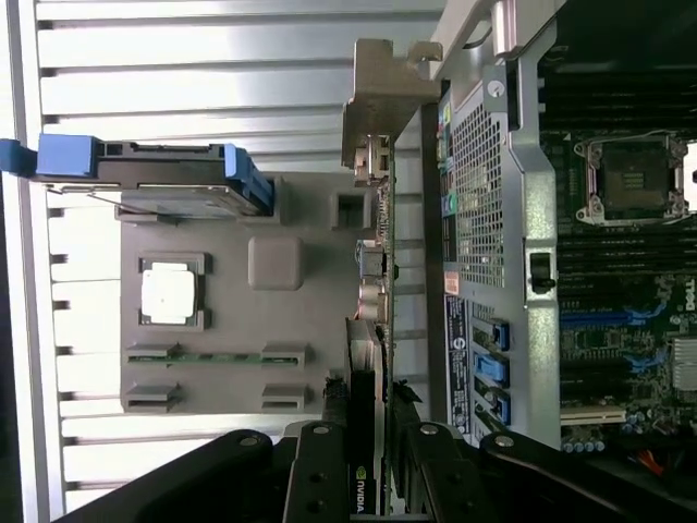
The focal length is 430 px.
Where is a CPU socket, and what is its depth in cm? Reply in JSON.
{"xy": [635, 171], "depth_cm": 36.0}
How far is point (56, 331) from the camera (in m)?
0.371
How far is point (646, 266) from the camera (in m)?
0.362
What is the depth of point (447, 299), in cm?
36.2
